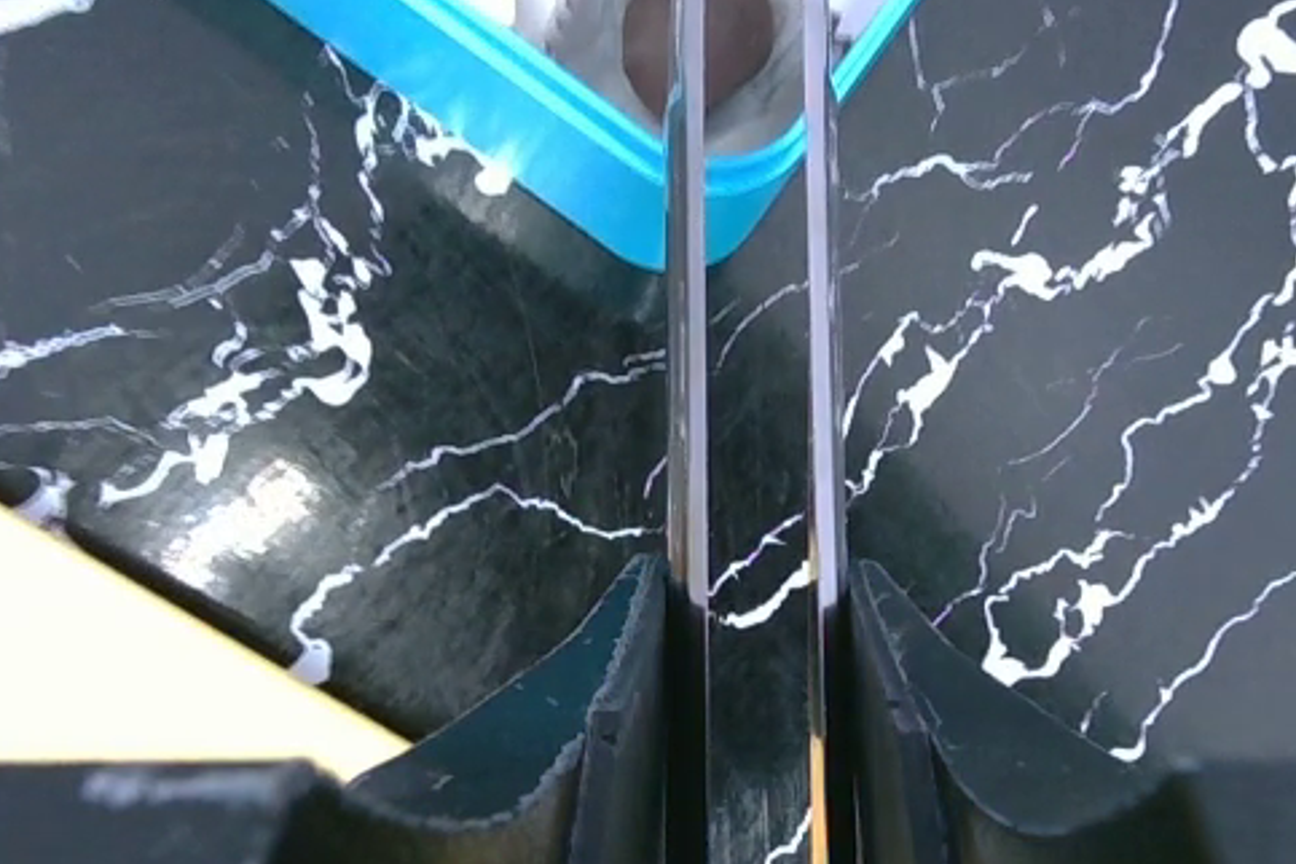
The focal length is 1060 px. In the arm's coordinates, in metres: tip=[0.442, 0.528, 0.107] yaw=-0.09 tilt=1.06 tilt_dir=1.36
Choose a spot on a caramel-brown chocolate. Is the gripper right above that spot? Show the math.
Caramel-brown chocolate: pixel (739, 12)
Where the gripper would land: (680, 600)
Error right in the picture: about 0.006 m
Error up in the picture: about 0.120 m
Picture right, in the arm's axes = (cos(yaw), sin(yaw)) = (cos(-0.09), sin(-0.09)) = (0.996, -0.090)
Picture up, in the arm's axes = (-sin(yaw), cos(yaw)) = (0.090, 0.996)
Move = error right * picture right + error up * picture up = 0.006 * (0.996, -0.090) + 0.120 * (0.090, 0.996) = (0.017, 0.119) m
Target = tip + move = (0.442, 0.528) + (0.017, 0.119) = (0.459, 0.647) m
Distance to move = sqrt(0.017^2 + 0.119^2) = 0.120 m
Lined up (within 0.02 m)? 0.120 >= 0.02, so no
